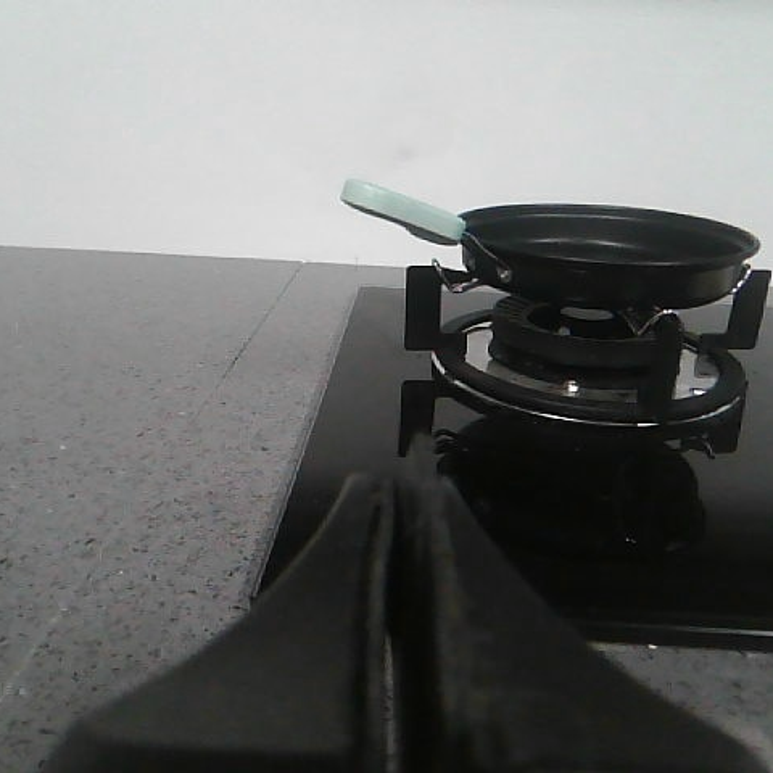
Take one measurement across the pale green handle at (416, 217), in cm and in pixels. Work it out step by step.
Actual size ≈ 6.3 cm
Opposite edges: (343, 188), (463, 236)
Size in the image = √((463 − 343)² + (236 − 188)²) = 129 px
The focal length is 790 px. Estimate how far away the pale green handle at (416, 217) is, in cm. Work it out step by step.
Depth = focal length × actual size ÷ size in the image = 790 × 6.3 ÷ 129 = 38.6 cm
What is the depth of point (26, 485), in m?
0.326
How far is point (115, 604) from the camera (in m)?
0.256
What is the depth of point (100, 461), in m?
0.348
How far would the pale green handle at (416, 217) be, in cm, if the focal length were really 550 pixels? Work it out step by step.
Depth = focal length × actual size ÷ size in the image = 550 × 6.3 ÷ 129 = 26.9 cm
